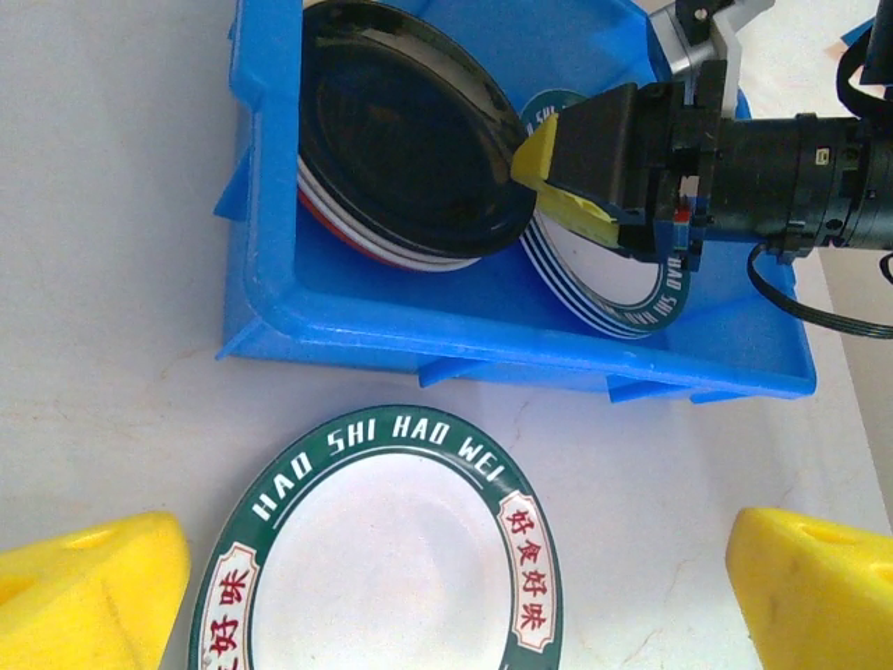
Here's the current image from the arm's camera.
Camera depth of the plastic bin at (309, 300) relative to the lettered plate at (388, 545): closer.
Direction to move the gripper sideways, away from the lettered plate at (388, 545): right.
Looking at the gripper, you'd find the plastic bin at (309, 300) off to the left in this shot.
